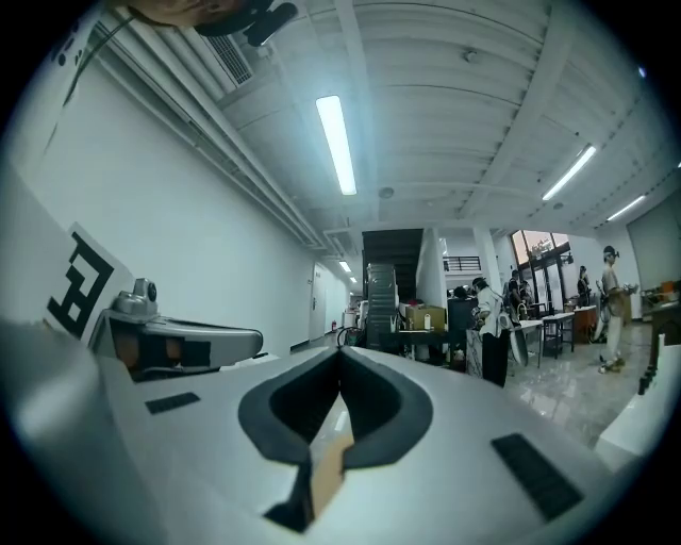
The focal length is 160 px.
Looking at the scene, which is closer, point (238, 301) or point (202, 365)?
point (202, 365)

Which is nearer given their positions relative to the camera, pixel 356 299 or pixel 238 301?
pixel 238 301

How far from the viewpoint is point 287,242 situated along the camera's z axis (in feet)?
9.451

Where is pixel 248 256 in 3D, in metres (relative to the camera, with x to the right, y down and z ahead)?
(-1.194, -0.186, 1.942)

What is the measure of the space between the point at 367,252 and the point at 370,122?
104.28 inches

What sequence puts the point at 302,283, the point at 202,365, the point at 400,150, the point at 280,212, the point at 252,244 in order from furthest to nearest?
1. the point at 302,283
2. the point at 280,212
3. the point at 252,244
4. the point at 400,150
5. the point at 202,365

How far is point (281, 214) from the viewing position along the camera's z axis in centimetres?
238.6

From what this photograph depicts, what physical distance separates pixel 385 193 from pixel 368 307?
180.7cm

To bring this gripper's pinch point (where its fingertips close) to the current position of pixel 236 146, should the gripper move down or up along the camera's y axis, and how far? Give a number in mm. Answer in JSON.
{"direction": "up", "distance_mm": 1294}

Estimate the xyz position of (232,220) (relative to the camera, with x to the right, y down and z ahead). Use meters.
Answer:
(-1.281, -0.592, 1.675)

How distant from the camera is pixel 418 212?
2627 mm

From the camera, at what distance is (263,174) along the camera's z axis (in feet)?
4.932

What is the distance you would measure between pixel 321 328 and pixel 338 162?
159.54 inches

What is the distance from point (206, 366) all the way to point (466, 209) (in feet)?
10.838

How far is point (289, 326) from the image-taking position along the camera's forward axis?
9.260 ft

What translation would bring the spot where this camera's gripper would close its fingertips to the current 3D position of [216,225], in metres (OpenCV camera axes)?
(-1.325, -0.542, 1.354)

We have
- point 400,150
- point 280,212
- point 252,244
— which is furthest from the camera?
point 280,212

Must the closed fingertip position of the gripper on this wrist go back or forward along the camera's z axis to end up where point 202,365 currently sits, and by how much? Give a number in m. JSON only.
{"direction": "back", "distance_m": 0.019}

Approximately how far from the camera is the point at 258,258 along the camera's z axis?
211.6 centimetres

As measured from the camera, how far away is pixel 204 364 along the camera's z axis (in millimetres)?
90

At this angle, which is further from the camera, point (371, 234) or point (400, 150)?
point (371, 234)

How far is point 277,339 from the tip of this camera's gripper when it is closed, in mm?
2753

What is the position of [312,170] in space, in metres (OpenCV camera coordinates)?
(-0.349, -1.284, 1.867)

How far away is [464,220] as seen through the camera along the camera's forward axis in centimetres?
237.2

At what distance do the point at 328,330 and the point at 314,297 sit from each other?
166.5 cm

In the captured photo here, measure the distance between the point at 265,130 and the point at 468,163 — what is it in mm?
2413

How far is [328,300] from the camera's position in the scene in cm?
501.6
